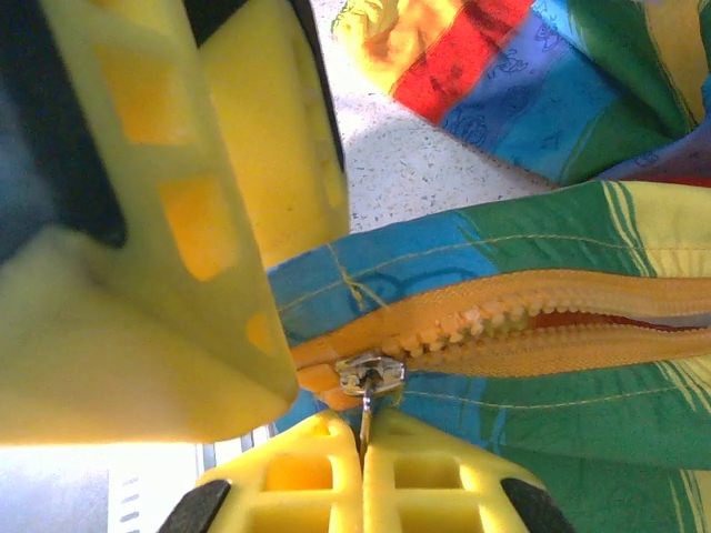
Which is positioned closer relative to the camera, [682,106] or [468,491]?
[468,491]

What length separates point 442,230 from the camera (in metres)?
0.084

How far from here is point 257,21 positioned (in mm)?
76

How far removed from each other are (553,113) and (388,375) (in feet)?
0.936

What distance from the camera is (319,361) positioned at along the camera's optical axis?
0.257 ft

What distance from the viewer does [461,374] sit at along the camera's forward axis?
90 mm

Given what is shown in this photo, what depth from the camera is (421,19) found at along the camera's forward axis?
0.384 metres

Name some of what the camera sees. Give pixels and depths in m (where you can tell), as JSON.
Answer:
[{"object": "orange zipper", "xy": [533, 317]}, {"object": "silver slider", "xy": [372, 375], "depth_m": 0.077}]

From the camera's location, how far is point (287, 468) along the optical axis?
71 millimetres

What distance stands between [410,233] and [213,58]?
0.047m

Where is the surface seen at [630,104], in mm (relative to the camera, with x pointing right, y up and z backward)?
(177, 108, -279)

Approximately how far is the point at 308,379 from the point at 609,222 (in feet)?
0.245

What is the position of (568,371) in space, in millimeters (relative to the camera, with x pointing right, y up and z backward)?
(46, -22, -95)

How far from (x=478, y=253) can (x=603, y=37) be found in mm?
294

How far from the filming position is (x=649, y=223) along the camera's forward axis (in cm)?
10.0

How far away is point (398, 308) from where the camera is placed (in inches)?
3.15

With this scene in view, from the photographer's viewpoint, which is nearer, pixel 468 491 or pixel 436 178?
pixel 468 491

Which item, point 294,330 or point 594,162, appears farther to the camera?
point 594,162
